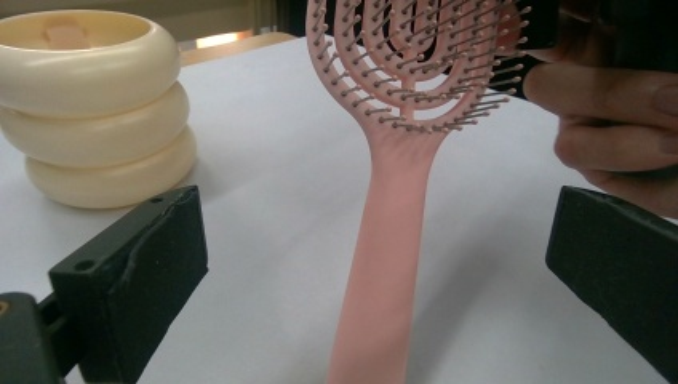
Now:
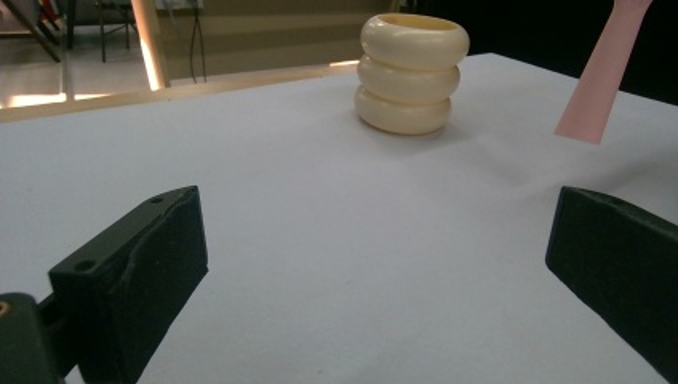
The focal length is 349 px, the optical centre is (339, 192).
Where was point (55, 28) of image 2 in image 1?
out of view
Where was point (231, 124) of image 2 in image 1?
out of view
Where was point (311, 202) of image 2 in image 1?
out of view
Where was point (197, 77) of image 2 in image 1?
out of view
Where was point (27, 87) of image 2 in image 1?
out of view
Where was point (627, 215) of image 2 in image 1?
on the gripper
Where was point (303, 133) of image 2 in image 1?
out of view
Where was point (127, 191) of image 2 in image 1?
out of view
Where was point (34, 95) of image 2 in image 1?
out of view
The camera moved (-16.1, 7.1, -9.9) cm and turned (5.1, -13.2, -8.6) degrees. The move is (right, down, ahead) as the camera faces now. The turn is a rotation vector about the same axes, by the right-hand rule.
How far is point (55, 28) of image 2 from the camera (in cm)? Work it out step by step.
Same point in image 1: out of view, so can't triangulate
Depth by eye ≈ 293.5 cm
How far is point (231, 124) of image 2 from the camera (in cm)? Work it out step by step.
Same point in image 1: out of view, so can't triangulate
Depth by eye ≈ 34.8 cm
